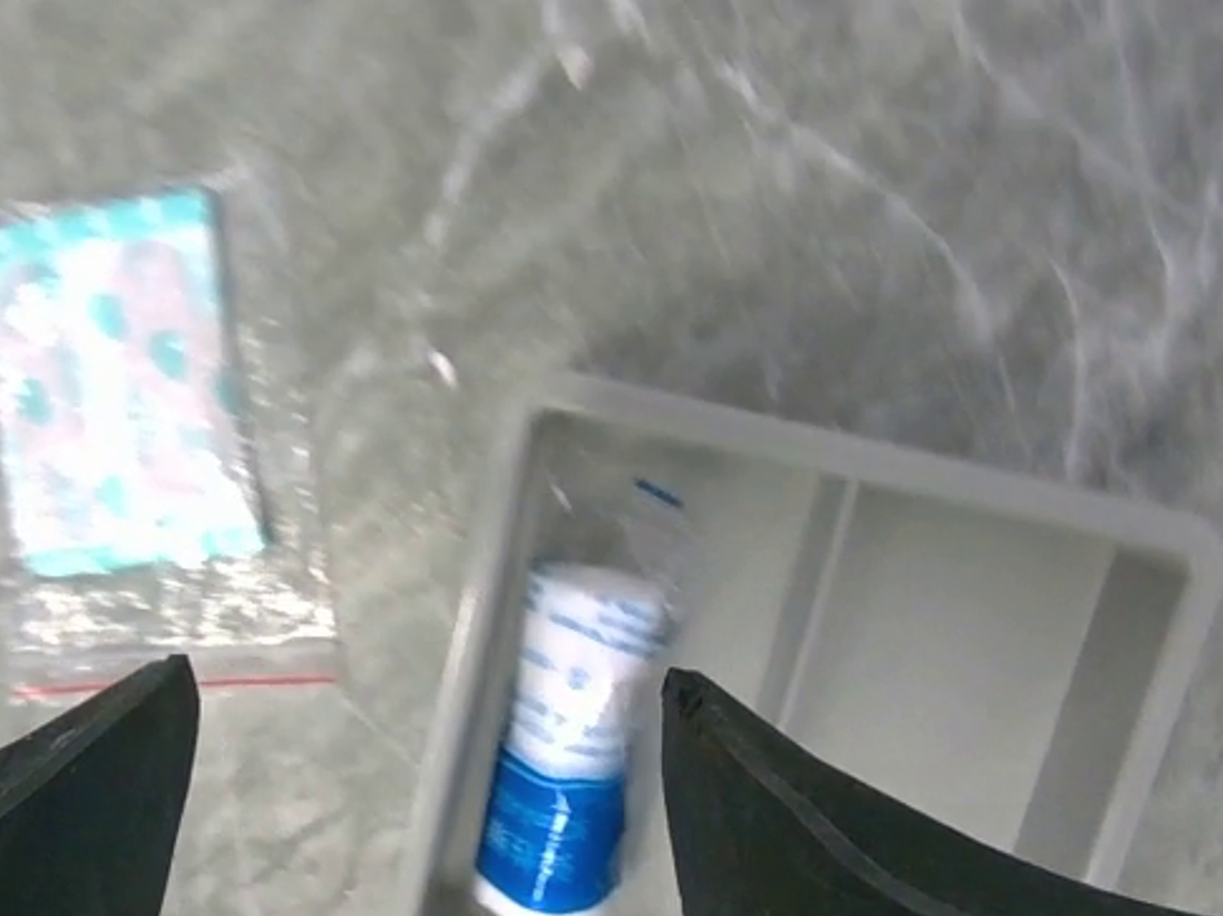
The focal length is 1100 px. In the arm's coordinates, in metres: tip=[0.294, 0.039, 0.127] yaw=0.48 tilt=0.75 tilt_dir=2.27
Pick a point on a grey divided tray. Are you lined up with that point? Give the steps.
Grey divided tray: pixel (949, 612)
Spot straight below the gripper: (527, 579)
Gap right in the image: about 0.095 m
Gap up in the image: about -0.009 m
Image right, in the arm's axes = (cos(yaw), sin(yaw)) = (cos(0.48), sin(0.48)) = (0.887, 0.462)
Image up, in the arm's axes = (-sin(yaw), cos(yaw)) = (-0.462, 0.887)
Move = gap right * image right + gap up * image up = 0.095 * (0.887, 0.462) + (-0.009) * (-0.462, 0.887) = (0.088, 0.036) m
Goal = tip + move = (0.294, 0.039) + (0.088, 0.036) = (0.382, 0.075) m
Distance to move = sqrt(0.088^2 + 0.036^2) = 0.095 m
Lined up (within 0.02 m)? 0.095 >= 0.02, so no
